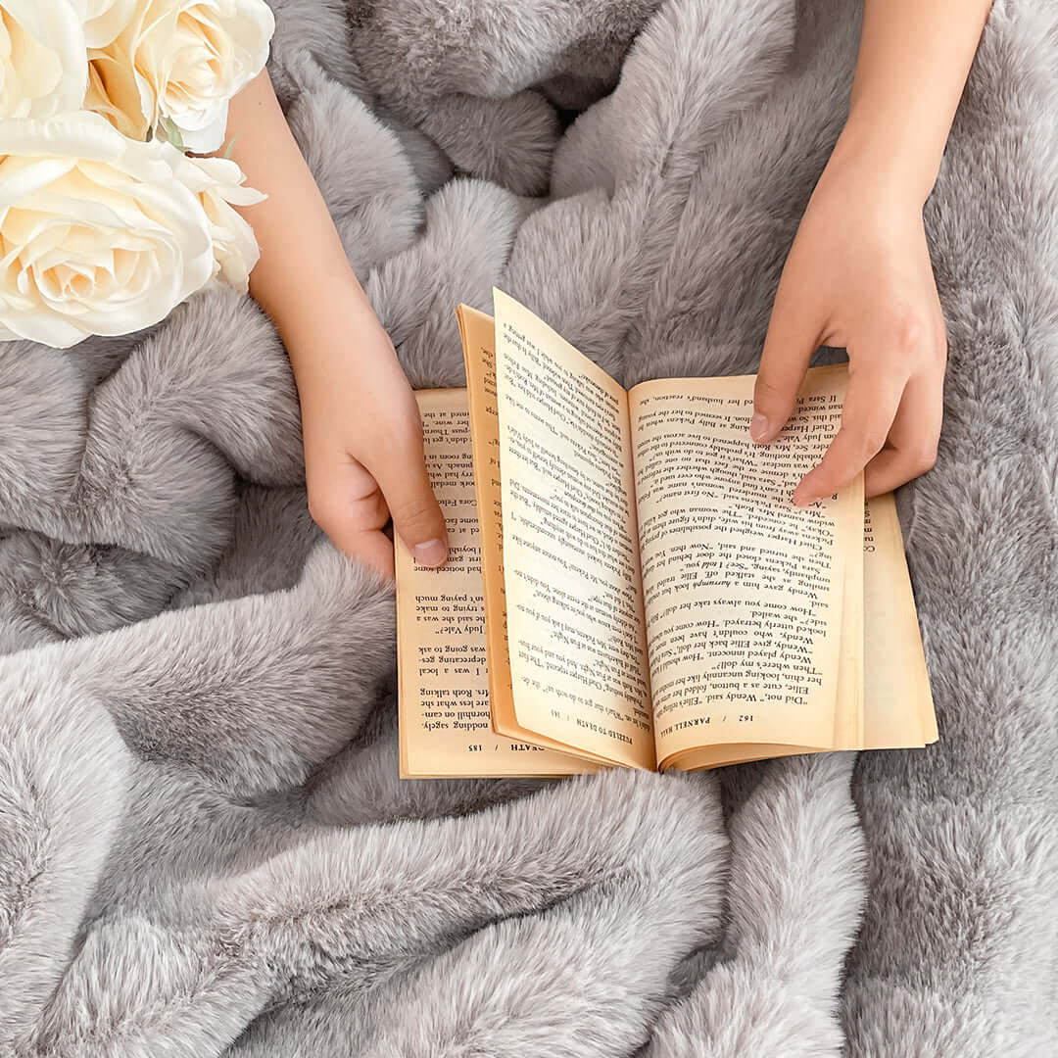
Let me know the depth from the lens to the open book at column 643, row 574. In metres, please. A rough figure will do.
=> approx. 0.68 metres
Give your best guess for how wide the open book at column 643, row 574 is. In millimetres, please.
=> approx. 230 millimetres
